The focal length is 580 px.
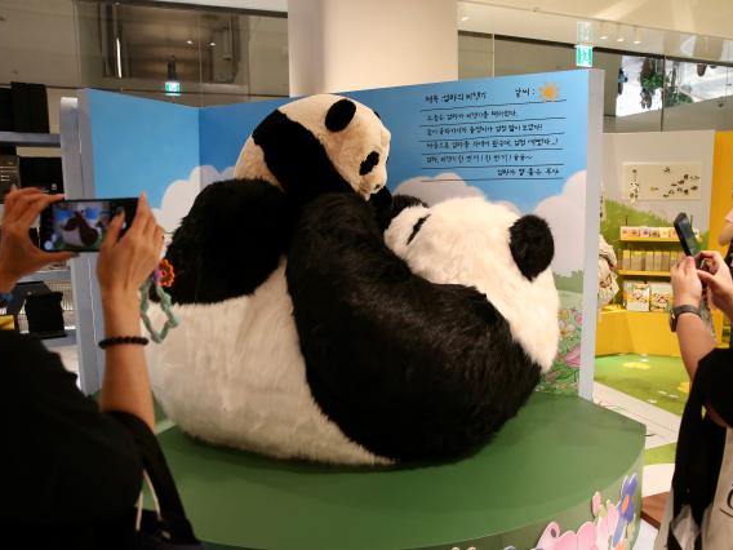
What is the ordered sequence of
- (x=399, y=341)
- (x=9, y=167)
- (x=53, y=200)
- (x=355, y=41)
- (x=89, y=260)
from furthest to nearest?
(x=9, y=167) > (x=355, y=41) > (x=89, y=260) > (x=399, y=341) > (x=53, y=200)

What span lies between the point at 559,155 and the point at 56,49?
5.02 m

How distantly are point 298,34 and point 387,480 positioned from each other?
1843 millimetres

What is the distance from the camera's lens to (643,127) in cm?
624

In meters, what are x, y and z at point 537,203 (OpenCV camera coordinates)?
(0.53, -0.22, 1.80)

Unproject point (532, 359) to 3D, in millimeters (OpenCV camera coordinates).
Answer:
(408, 208, 1426)

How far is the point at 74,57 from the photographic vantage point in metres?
5.23

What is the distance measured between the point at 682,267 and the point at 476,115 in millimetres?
875

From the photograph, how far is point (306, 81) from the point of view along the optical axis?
243 cm

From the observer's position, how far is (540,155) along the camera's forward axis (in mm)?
1774

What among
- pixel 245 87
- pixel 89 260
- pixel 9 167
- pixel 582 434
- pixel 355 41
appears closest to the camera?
pixel 582 434

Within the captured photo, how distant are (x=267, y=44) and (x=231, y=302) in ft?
15.7

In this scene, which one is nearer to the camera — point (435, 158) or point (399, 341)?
point (399, 341)

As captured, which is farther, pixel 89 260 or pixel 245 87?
pixel 245 87

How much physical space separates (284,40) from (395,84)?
12.0ft

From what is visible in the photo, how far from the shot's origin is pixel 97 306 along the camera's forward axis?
1.90 meters

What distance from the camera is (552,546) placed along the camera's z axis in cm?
121

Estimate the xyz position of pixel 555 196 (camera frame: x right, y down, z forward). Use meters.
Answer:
(0.58, -0.24, 1.77)

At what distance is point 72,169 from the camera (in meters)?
1.86

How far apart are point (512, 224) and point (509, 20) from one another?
4566 millimetres

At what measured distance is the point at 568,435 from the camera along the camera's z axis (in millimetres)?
1593

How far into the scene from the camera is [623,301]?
4.61 m

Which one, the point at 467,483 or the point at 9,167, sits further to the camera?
the point at 9,167
